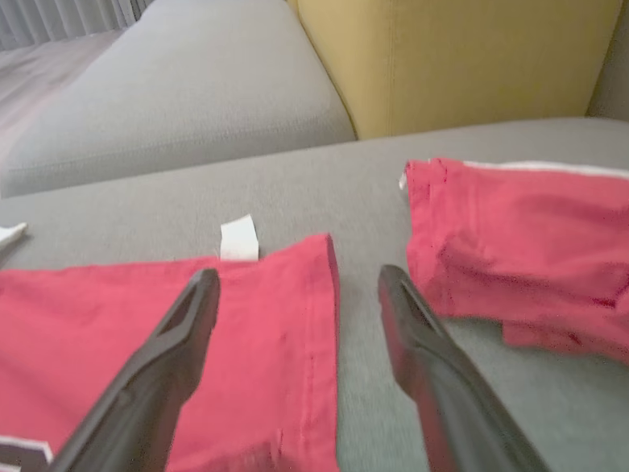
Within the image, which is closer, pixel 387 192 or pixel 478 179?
pixel 478 179

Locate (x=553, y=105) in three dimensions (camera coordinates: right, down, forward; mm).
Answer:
(316, -172, 542)

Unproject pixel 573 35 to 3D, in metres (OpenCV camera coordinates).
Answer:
(0.308, -0.238, 0.485)

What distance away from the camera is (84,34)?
320.1 centimetres

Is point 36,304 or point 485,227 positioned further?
point 36,304

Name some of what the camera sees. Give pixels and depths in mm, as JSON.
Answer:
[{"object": "garment", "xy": [98, 312], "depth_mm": 241}, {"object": "yellow backrest", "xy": [461, 14], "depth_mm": 454}]

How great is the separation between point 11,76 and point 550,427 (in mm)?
3236

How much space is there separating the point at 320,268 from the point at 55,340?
0.165 metres

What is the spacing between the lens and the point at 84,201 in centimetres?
37.7

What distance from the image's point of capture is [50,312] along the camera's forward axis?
245 mm

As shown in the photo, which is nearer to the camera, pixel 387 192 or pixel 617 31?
pixel 387 192

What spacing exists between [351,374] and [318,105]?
493 millimetres

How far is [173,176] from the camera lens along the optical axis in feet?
1.313

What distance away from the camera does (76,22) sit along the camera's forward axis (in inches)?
123.86

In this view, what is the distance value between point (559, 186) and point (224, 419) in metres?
0.224

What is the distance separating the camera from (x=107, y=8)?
3.114m

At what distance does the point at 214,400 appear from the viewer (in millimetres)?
195

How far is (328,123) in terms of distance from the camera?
0.602 m
